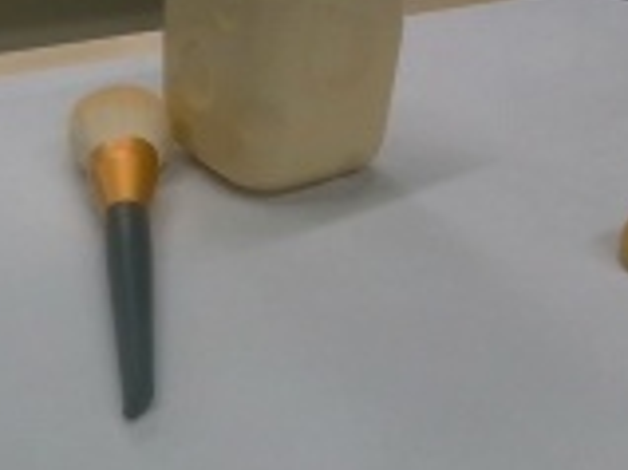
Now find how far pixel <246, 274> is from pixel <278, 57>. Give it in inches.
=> 3.3 in
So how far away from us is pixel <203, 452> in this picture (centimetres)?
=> 22.7 cm
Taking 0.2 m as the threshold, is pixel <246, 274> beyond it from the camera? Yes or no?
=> Yes
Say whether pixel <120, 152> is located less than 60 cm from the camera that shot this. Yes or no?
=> Yes
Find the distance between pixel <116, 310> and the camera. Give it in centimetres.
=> 26.2 cm
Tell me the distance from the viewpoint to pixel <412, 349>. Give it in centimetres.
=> 27.9 cm
